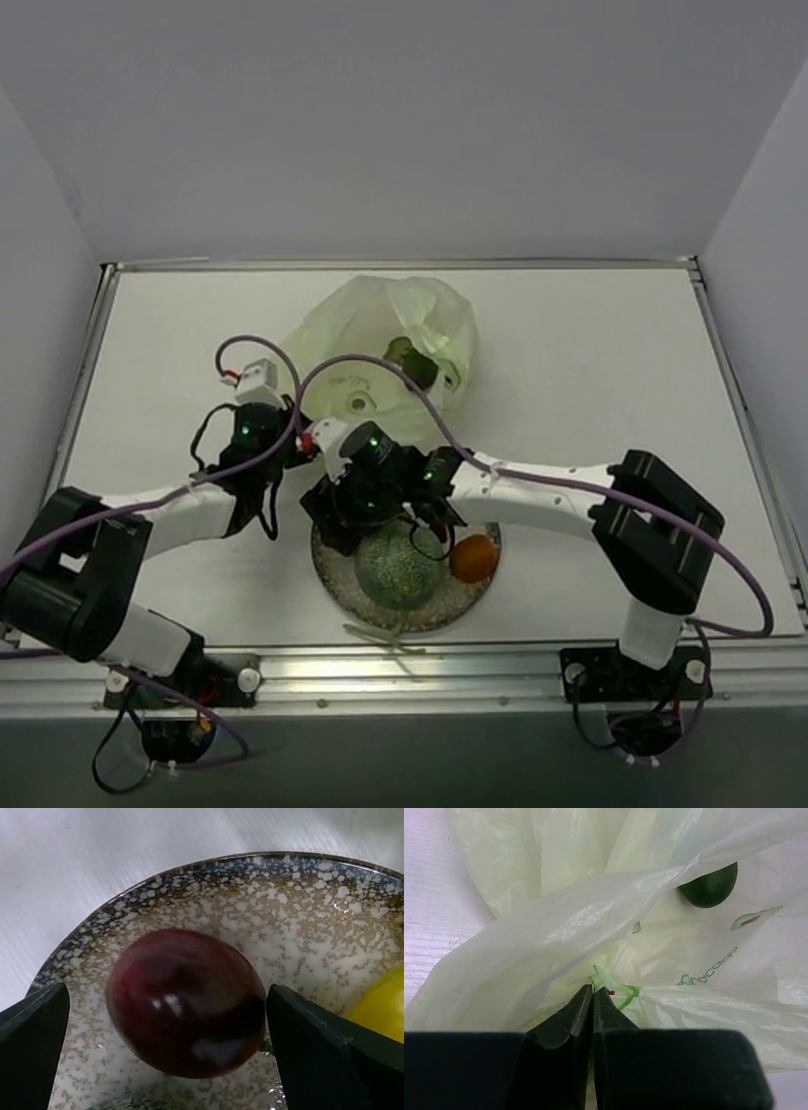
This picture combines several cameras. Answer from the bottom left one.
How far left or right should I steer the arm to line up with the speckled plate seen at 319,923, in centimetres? Around 6.7 centimetres right.
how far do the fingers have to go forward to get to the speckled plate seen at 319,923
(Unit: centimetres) Around 3.6 centimetres forward.
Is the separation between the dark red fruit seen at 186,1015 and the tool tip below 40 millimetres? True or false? True
